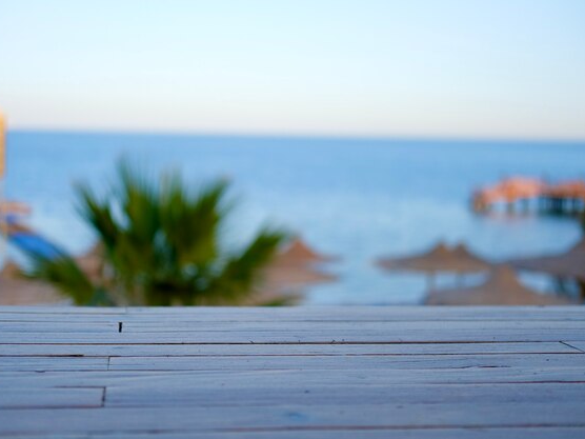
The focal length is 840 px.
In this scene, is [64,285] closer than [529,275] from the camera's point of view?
Yes

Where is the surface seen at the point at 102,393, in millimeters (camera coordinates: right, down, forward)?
(-387, 354, 1705)

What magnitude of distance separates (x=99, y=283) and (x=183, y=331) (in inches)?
141

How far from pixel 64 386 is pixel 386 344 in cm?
86

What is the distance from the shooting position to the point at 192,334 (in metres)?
2.27

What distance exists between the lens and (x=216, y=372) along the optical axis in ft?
6.20

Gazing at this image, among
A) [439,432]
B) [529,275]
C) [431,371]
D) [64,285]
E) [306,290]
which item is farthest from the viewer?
[529,275]

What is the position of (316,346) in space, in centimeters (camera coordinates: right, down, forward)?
(6, 33, 216)

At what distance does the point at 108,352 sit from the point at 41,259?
358 centimetres

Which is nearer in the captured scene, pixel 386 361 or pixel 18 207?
pixel 386 361

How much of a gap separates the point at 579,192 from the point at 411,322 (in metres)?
40.4

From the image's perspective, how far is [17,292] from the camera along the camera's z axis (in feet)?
32.7

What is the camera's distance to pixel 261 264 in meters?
5.82

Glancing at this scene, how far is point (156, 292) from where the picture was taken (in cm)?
558

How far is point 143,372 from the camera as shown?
6.15 ft

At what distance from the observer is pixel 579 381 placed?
75.3 inches

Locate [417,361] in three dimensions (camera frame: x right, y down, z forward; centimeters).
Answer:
(30, 35, 204)

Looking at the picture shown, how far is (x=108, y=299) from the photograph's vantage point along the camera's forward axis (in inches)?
214

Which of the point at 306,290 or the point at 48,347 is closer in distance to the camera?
the point at 48,347

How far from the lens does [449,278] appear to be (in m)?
21.9

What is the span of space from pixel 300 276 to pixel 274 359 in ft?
35.0

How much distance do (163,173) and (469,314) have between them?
11.1 feet

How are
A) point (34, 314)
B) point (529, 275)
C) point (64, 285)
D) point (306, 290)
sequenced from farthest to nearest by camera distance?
1. point (529, 275)
2. point (306, 290)
3. point (64, 285)
4. point (34, 314)
